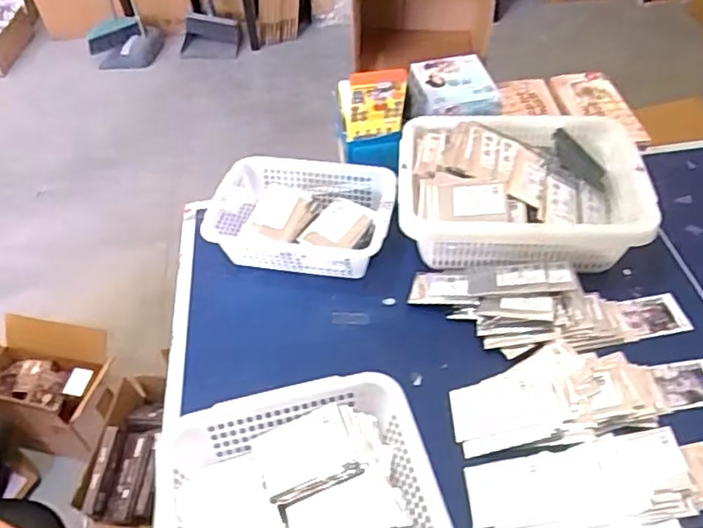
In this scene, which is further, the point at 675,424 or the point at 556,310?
the point at 556,310

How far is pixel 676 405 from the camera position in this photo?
0.763 m

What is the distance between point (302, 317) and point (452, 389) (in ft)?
0.808

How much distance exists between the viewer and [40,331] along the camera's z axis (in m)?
1.635

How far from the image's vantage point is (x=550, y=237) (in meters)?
0.826

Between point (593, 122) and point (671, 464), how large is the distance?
55.3cm

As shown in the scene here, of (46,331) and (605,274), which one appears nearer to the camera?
(605,274)

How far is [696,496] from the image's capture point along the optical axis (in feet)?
2.201

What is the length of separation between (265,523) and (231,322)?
325 millimetres

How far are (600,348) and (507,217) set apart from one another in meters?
0.214

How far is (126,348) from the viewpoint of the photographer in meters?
2.193

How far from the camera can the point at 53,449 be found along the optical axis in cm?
163.7

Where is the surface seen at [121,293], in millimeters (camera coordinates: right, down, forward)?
(-832, 107, 2244)

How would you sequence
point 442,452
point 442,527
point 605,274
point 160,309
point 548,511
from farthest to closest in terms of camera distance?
1. point 160,309
2. point 605,274
3. point 442,452
4. point 548,511
5. point 442,527

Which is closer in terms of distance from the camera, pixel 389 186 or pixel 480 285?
pixel 480 285

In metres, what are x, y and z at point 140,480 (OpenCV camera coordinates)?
(-0.441, 0.452, 1.289)

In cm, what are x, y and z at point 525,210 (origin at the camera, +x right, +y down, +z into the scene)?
(25.3, -7.8, 88.8)

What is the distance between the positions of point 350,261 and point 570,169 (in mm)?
373

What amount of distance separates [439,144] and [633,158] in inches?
11.46

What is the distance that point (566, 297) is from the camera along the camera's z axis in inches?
33.08

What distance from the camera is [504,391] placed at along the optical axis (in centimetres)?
75.8

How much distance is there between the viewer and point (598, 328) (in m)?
0.839

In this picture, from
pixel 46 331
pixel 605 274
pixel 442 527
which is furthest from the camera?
pixel 46 331
